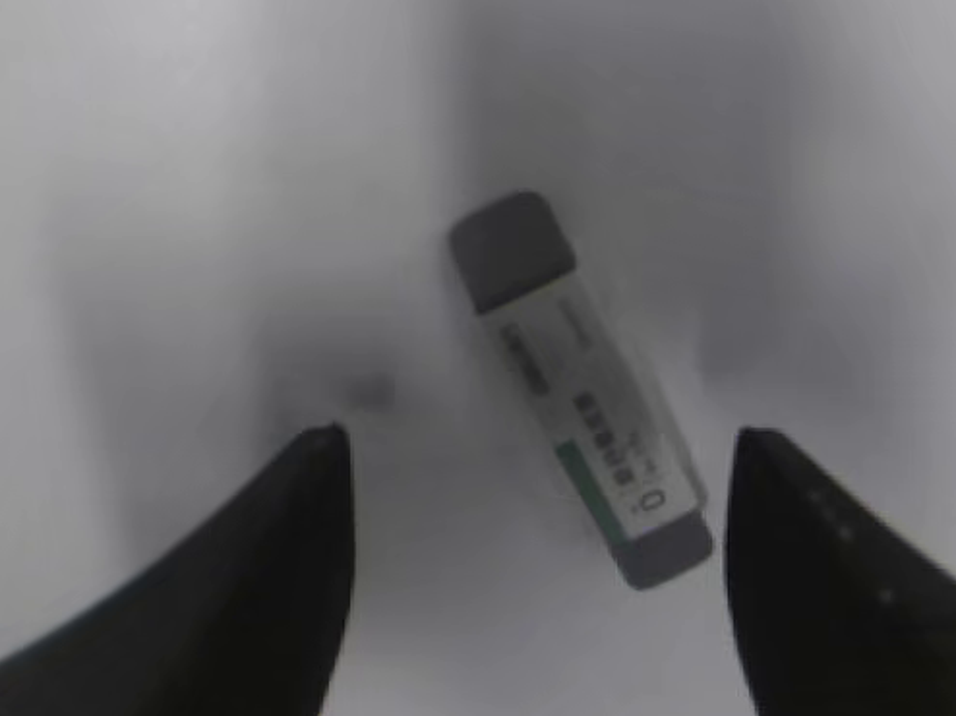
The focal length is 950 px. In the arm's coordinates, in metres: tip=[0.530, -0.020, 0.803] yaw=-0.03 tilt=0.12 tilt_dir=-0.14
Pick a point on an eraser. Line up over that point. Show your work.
Eraser: pixel (579, 387)
Spot straight below the gripper: (520, 414)
Offset right in the picture ≈ 0.009 m
Offset up in the picture ≈ 0.003 m
Picture right, in the arm's axes = (cos(yaw), sin(yaw)) = (cos(-0.03), sin(-0.03)) = (1.000, -0.030)
Picture up, in the arm's axes = (-sin(yaw), cos(yaw)) = (0.030, 1.000)
Move = offset right × picture right + offset up × picture up = 0.009 × (1.000, -0.030) + 0.003 × (0.030, 1.000) = (0.009, 0.003) m
Target = tip + move = (0.530, -0.020) + (0.009, 0.003) = (0.539, -0.017) m
Distance to move = √(0.009² + 0.003²) = 0.009 m
Lined up before the move (within 0.02 m)? 0.009 < 0.02, so yes
